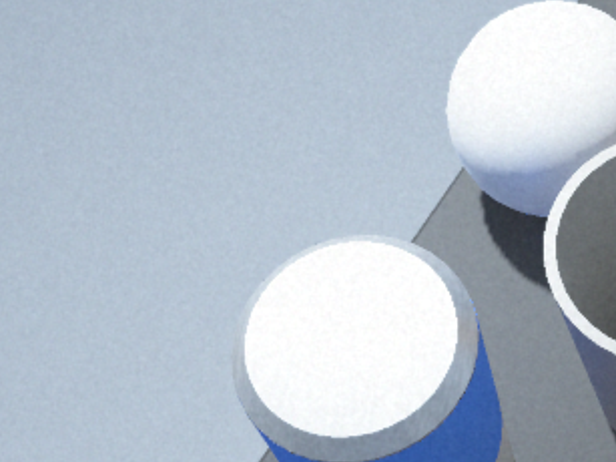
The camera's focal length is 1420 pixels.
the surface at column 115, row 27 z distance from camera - 1.41 m.
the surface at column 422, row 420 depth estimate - 0.29 m.
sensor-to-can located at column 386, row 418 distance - 0.29 m.
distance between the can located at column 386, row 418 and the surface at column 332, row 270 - 0.04 m.
